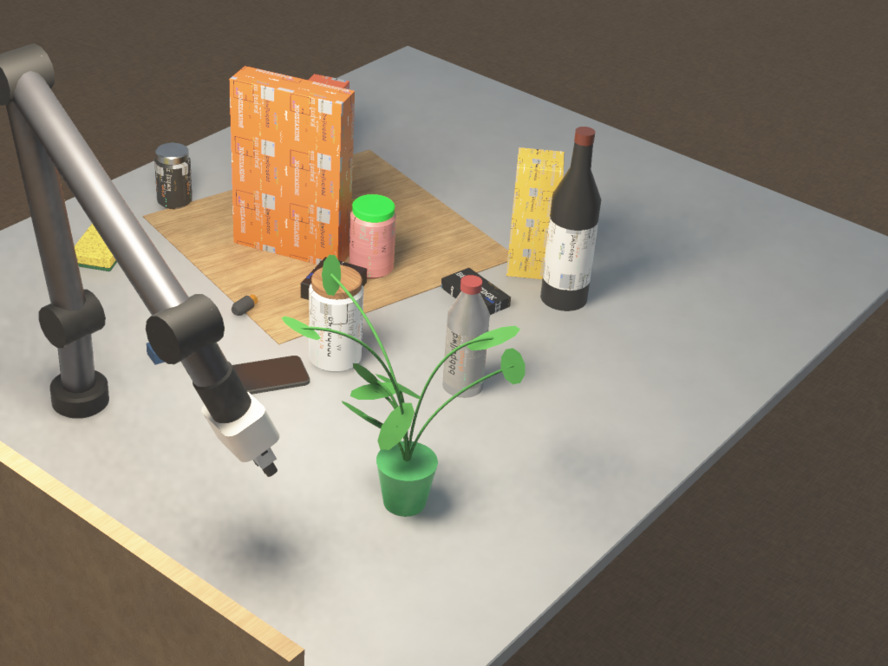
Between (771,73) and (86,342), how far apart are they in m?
3.21

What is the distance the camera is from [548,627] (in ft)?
8.79

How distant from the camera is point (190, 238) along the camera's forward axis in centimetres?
245.8

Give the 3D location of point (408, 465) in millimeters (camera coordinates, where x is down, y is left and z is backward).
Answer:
(171, 47, -1909)

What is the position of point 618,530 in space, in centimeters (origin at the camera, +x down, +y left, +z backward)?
(25.9, -22.9, -193.9)

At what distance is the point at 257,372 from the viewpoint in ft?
7.08

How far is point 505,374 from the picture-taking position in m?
1.93

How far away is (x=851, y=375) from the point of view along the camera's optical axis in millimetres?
3377

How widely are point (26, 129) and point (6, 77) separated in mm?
78

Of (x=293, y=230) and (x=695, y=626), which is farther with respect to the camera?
(x=695, y=626)

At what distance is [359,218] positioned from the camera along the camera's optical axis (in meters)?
2.33

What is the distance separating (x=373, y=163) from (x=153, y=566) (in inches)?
55.35

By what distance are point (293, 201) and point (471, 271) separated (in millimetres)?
307

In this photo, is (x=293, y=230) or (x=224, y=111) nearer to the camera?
(x=293, y=230)

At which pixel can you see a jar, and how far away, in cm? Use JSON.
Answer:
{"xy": [173, 175], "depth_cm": 248.6}

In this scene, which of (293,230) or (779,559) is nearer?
(293,230)

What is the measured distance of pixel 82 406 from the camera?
2.04m

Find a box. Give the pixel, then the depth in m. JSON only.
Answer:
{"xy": [532, 210], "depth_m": 2.346}

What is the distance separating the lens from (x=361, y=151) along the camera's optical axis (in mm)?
2745
